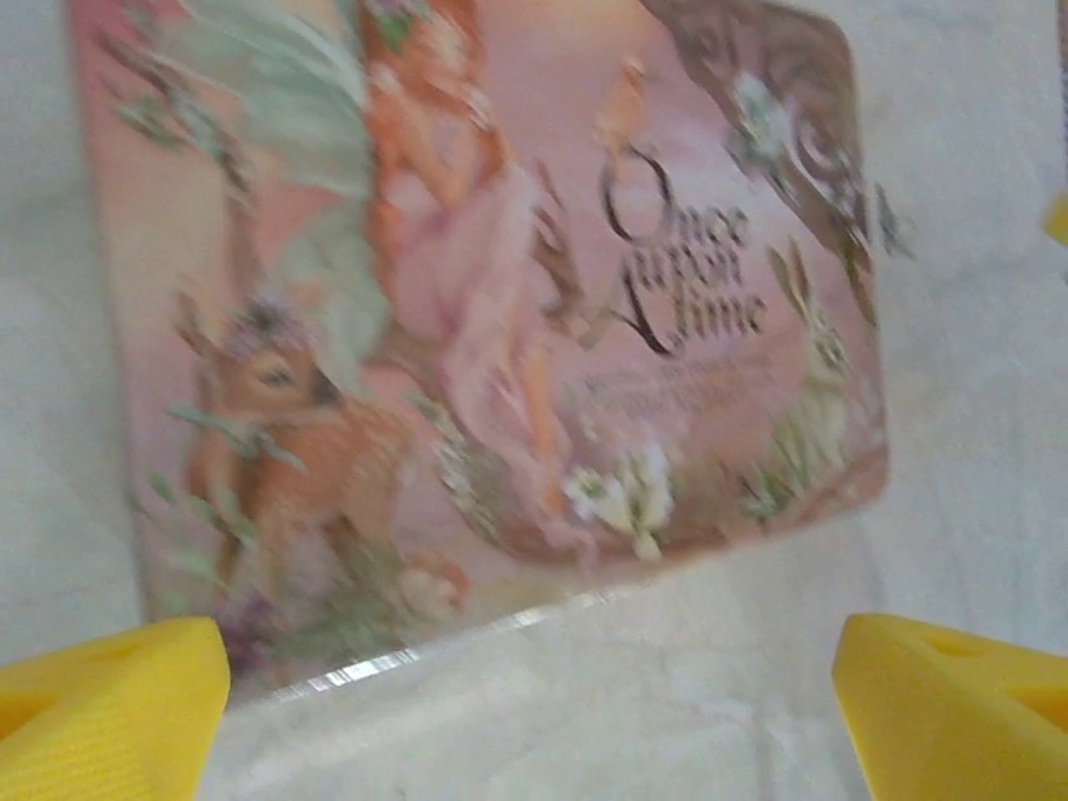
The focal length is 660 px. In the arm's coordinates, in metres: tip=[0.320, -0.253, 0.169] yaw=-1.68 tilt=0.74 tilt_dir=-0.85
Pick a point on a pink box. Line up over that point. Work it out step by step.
Pink box: at (501, 301)
Where the gripper would land: (379, 577)
Gap right in the image: about 0.031 m
Gap up in the image: about 0.066 m
Image right, in the arm's axes = (cos(yaw), sin(yaw)) = (cos(-1.68), sin(-1.68)) = (-0.109, -0.994)
Image up, in the arm's axes = (-sin(yaw), cos(yaw)) = (0.994, -0.109)
Move = gap right * image right + gap up * image up = 0.031 * (-0.109, -0.994) + 0.066 * (0.994, -0.109) = (0.062, -0.038) m
Goal = tip + move = (0.320, -0.253) + (0.062, -0.038) = (0.382, -0.291) m
Length of the move = sqrt(0.062^2 + (-0.038)^2) = 0.073 m
Already lined up (within 0.02 m)? 0.073 >= 0.02, so no
